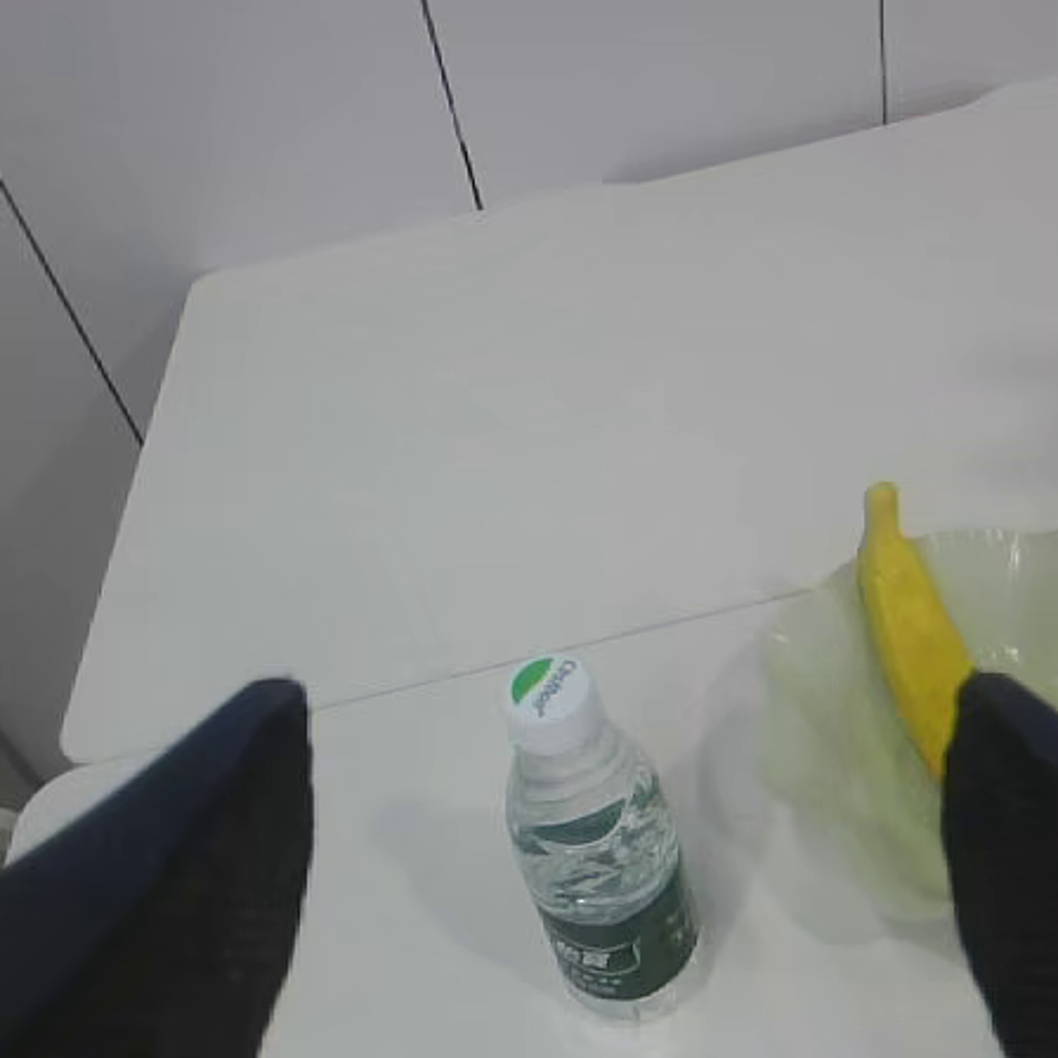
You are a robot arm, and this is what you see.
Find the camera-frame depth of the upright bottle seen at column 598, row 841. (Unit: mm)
Around 405 mm.
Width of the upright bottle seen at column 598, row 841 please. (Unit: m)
Best guess: 0.059 m.
